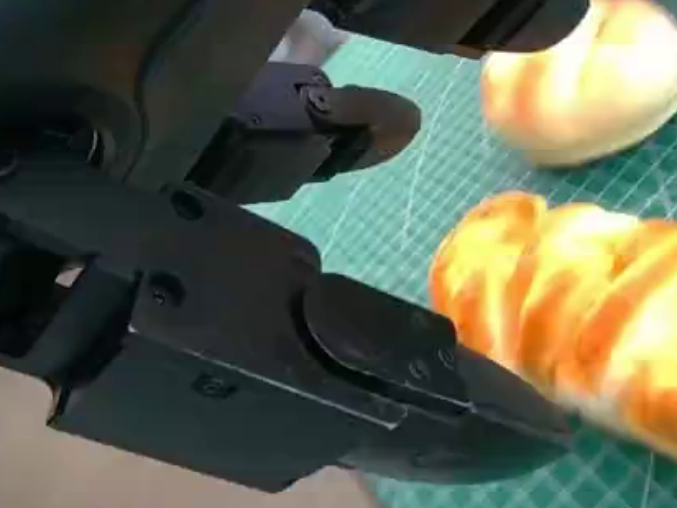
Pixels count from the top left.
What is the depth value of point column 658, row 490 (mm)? The camera is 179mm from point column 658, row 490.
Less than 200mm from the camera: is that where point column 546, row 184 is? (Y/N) N
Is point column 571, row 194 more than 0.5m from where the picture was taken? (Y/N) N
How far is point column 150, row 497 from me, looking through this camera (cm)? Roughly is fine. Around 32cm.
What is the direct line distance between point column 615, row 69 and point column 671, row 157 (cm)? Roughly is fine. Somewhere around 4cm.
